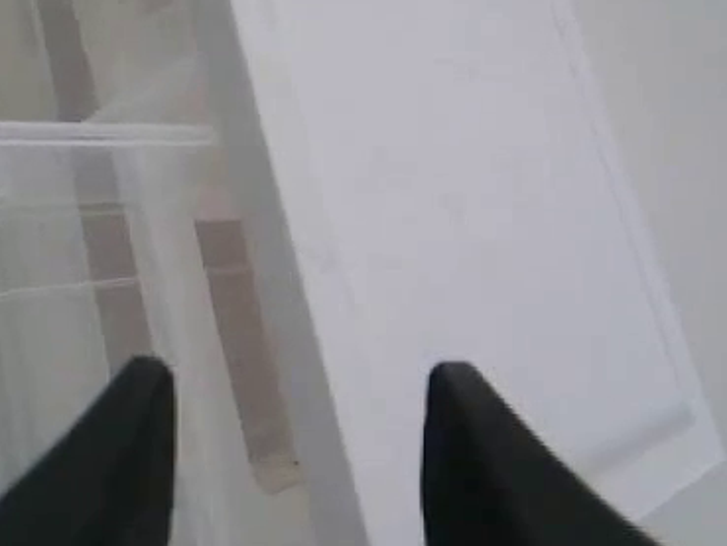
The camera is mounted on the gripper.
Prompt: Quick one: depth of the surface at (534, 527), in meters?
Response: 0.085 m

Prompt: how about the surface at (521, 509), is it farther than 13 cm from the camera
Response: no

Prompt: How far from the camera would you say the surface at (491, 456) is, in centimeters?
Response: 9.6 cm

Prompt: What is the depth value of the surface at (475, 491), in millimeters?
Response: 99 mm

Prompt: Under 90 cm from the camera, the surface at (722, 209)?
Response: yes

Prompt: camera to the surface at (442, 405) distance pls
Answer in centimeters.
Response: 11.2 cm

